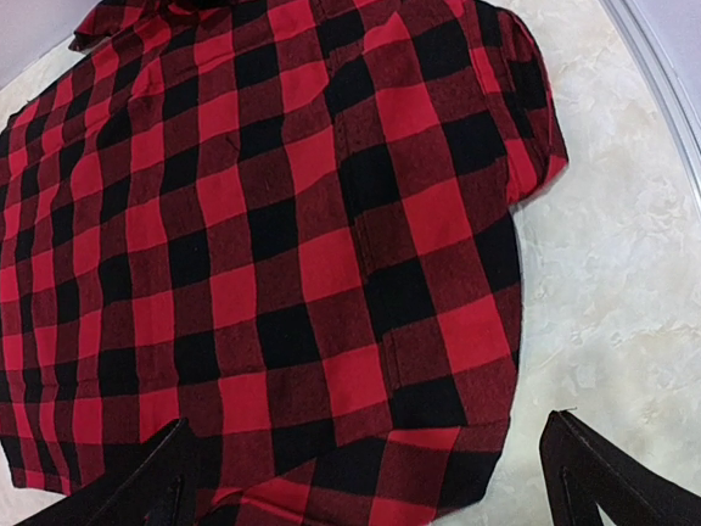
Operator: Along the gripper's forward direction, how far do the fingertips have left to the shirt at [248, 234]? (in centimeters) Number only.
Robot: 20.2
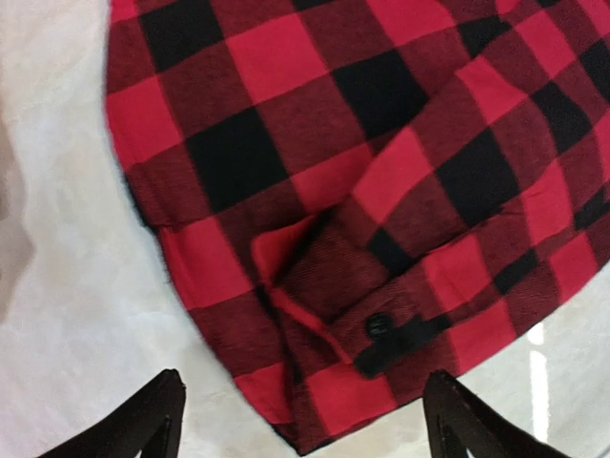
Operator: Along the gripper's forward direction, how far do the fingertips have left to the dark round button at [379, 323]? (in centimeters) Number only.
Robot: 4.2
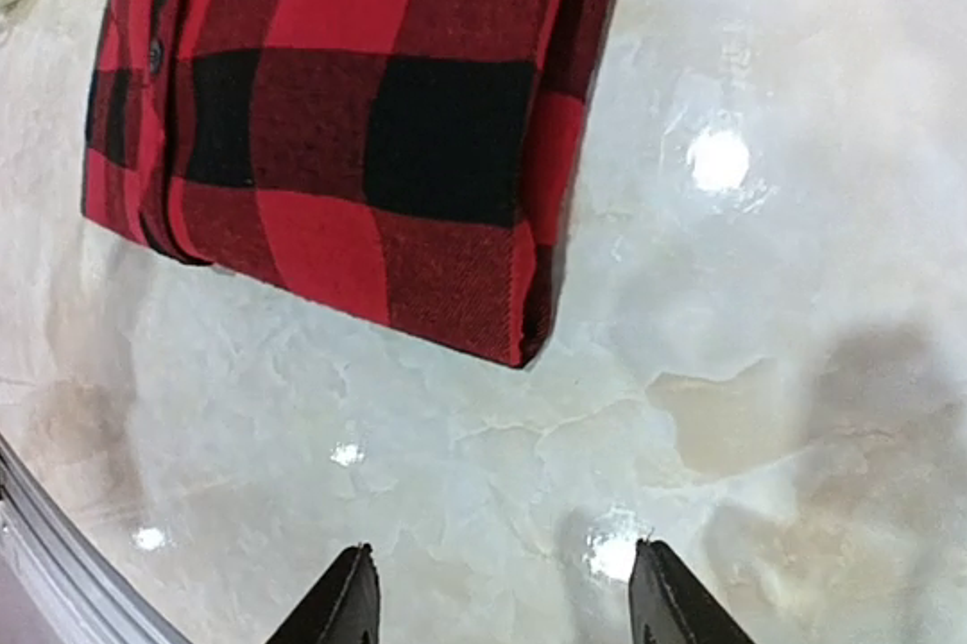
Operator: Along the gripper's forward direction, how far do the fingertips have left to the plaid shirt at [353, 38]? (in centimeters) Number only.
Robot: 9.5
